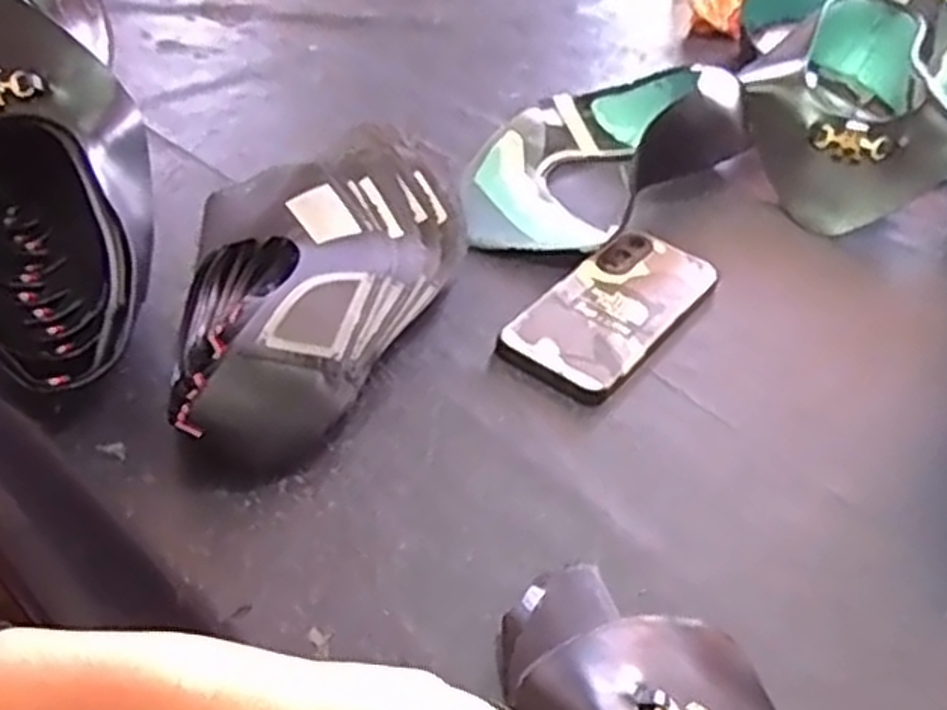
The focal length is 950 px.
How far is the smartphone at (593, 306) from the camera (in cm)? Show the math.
Edge pixels: (542, 378), (674, 246)
Physical size parallel to the image plane ≈ 12.3 cm
Size in pixels = √((674 − 542)² + (378 − 246)²) = 187 px
Distance = focal length × physical size / size in pixels = 950 × 12.3 / 187 = 62.5 cm
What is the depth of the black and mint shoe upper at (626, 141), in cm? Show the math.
Edge pixels: (461, 201), (746, 132)
Physical size parallel to the image plane ≈ 21.8 cm
Size in pixels = √((746 − 461)² + (201 − 132)²) = 293 px
Distance = focal length × physical size / size in pixels = 950 × 21.8 / 293 = 70.7 cm
